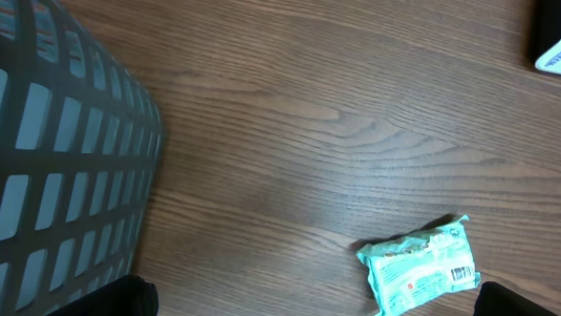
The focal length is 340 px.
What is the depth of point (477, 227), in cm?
36.6
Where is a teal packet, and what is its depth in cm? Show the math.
Pixel: (421, 265)
Edge pixels: (409, 234), (428, 300)
Apparent size = √((428 - 409)² + (300 - 234)²) = 69 px
Physical size ≈ 6.9 cm
Distance = focal length · physical size / apparent size = 340 · 6.9 / 69 = 34.0 cm
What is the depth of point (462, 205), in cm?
36.5
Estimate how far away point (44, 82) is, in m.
0.134
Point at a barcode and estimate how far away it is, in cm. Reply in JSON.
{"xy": [462, 273], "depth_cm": 34.3}
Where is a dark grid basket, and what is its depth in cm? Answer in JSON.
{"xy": [71, 127], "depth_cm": 15.8}
